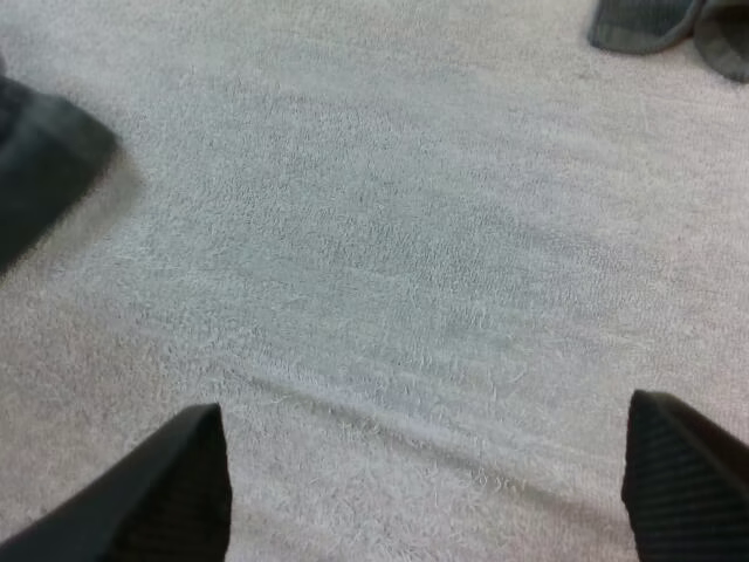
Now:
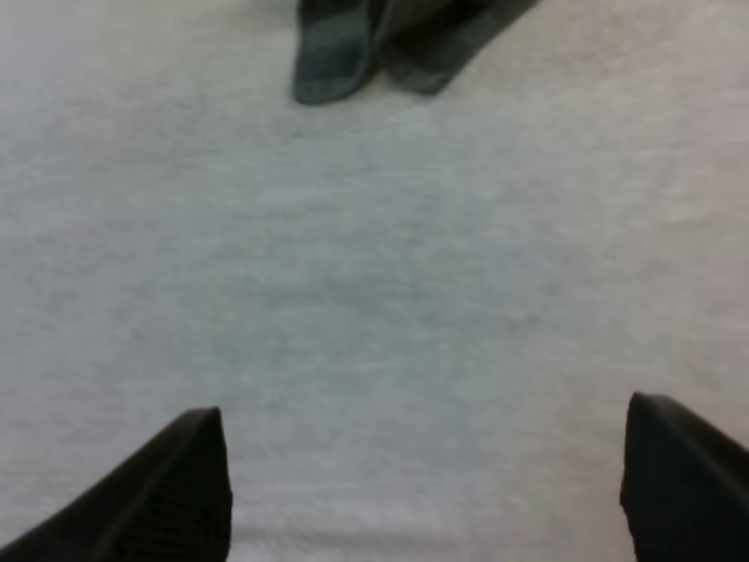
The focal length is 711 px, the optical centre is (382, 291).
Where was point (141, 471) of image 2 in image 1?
on the gripper
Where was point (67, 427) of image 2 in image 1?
[287, 291]
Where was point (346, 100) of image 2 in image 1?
[645, 57]
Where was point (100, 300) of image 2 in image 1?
[342, 178]
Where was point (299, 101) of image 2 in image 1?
[592, 42]
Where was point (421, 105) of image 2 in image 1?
[725, 89]
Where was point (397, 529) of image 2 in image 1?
[607, 502]
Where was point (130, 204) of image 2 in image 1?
[391, 93]
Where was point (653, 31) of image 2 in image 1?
out of view
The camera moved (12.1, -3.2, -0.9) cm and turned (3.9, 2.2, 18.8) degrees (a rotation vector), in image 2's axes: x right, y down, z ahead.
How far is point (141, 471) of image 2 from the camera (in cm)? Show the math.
Match in image 1: it moves with the camera, so can't triangulate
Depth ≈ 8.7 cm
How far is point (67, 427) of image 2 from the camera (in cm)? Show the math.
Match in image 1: (287, 291)
Lens distortion: small
Without the rotation = (287, 291) rotated by (-3.9, -2.2, -18.8) degrees = (272, 374)
Disparity in x = 272 - 67 = 205 px
Pixels from centre = 272 - 382 = -110 px
Depth = (focal length * move right - pixels from centre * move ahead) / disparity = (711 * 12.1 - (-110) * (-0.9)) / 205 = (8603.1 - 99) / 205 = 8504.1 / 205 = 41.5 cm
